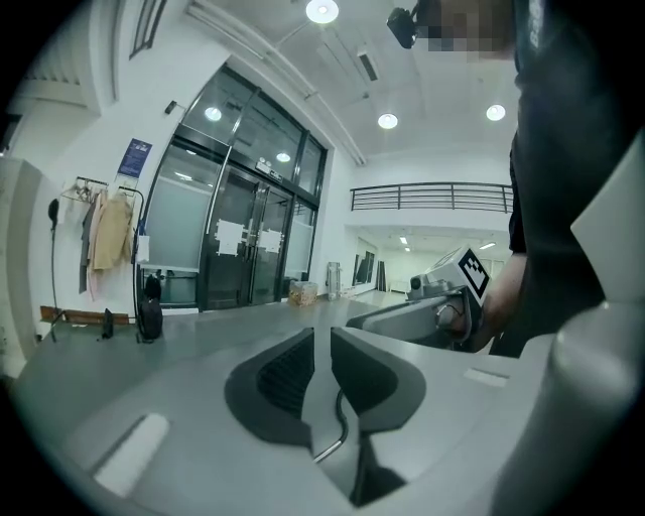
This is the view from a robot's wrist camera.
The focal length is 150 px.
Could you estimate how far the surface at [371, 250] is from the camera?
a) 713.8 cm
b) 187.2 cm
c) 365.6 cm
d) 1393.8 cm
a) 713.8 cm

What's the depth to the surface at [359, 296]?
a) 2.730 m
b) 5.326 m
b) 5.326 m

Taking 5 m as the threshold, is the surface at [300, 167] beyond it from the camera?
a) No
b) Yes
a) No

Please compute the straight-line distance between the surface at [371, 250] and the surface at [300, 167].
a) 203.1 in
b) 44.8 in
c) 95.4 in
a) 203.1 in

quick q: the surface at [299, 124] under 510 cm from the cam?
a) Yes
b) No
a) Yes

